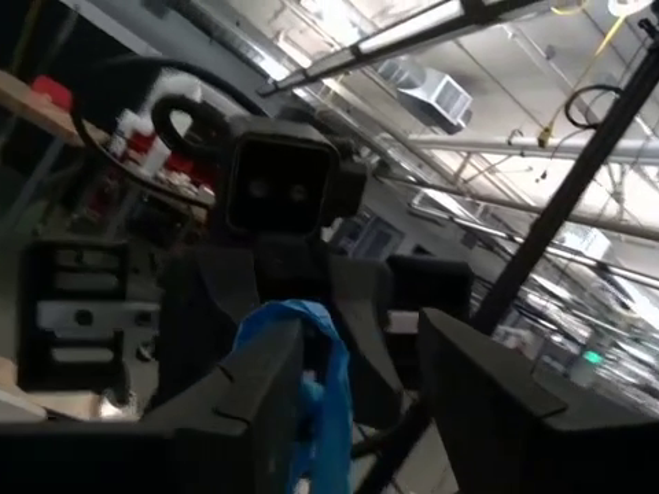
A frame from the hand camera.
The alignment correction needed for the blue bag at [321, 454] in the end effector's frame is 0in left and 1in down.
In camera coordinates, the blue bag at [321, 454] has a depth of 4in.
